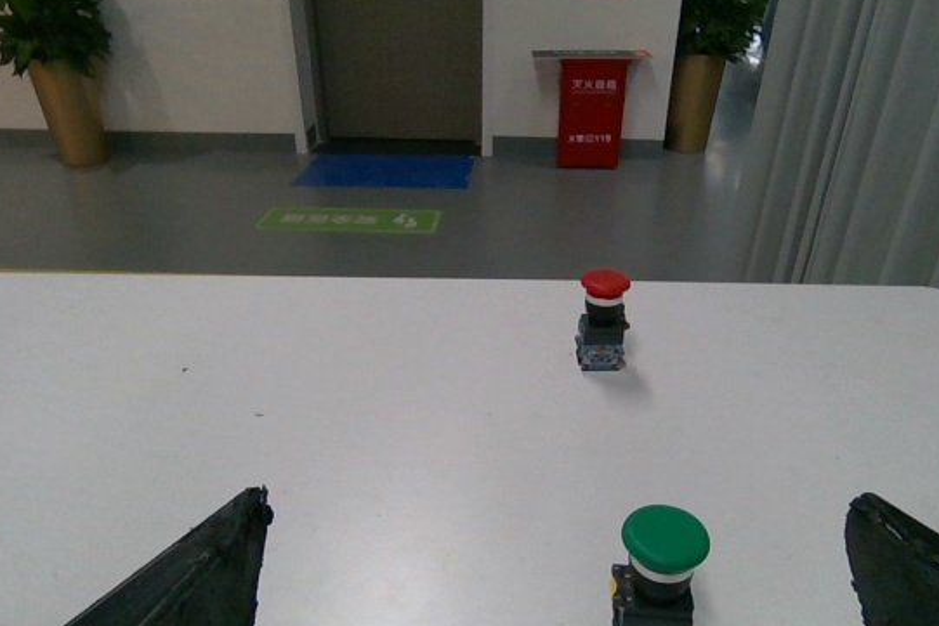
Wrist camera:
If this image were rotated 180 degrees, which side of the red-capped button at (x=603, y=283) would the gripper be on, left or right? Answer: right
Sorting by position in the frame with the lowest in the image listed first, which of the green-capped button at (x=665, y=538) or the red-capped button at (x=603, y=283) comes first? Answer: the green-capped button
